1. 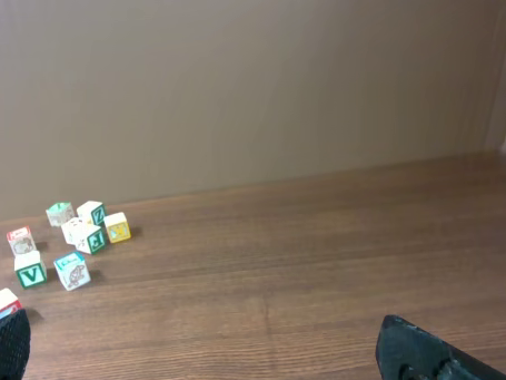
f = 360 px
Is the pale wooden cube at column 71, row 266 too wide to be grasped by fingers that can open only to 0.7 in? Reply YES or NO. YES
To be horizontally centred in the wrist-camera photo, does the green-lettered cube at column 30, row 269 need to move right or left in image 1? right
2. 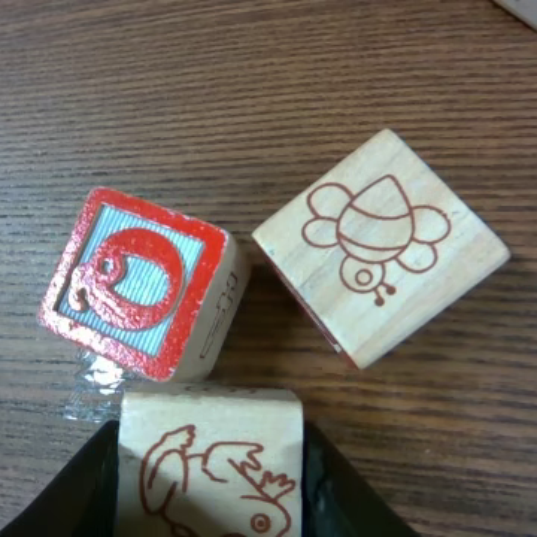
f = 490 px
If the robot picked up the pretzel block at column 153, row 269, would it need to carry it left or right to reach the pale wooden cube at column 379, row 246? right
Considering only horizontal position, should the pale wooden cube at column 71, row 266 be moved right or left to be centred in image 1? right
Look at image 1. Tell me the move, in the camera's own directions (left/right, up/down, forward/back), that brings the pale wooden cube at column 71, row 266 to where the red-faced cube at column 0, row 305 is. 2.2 in left / 1.2 in down / 2.0 in back
